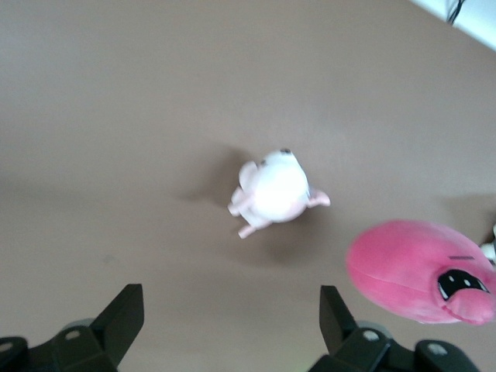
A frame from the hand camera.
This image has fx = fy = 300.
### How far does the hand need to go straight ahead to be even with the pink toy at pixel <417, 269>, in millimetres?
195 millimetres.

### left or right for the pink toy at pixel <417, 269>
Right.

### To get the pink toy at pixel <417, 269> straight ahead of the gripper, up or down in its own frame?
Down.

